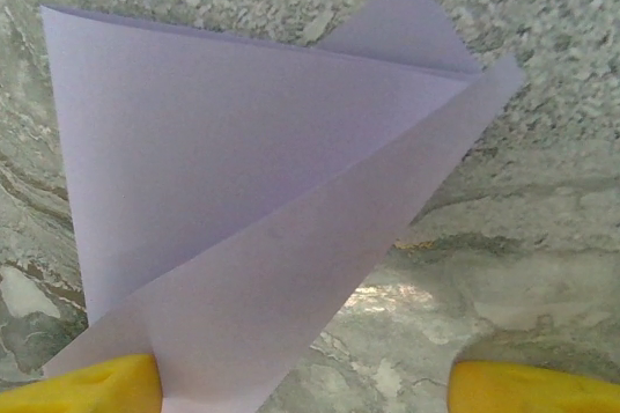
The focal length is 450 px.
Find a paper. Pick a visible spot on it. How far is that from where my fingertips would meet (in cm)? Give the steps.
Where the fingertips would meet: pixel (314, 374), depth ~ 9.3 cm
Paper: pixel (244, 174), depth ~ 8.2 cm
Forward = object depth - fingertip depth = 8.2 - 9.3 = -1.1 cm
Right of the fingertips ~ -1.3 cm
Down from the fingertips ~ -4.1 cm
Distance = sqrt(forward**2 + right**2 + down**2) = sqrt((-1.1)**2 + (-1.3)**2 + (-4.1)**2) = 4.4 cm
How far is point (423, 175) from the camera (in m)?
0.07
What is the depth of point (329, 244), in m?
0.08
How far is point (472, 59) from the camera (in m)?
0.07
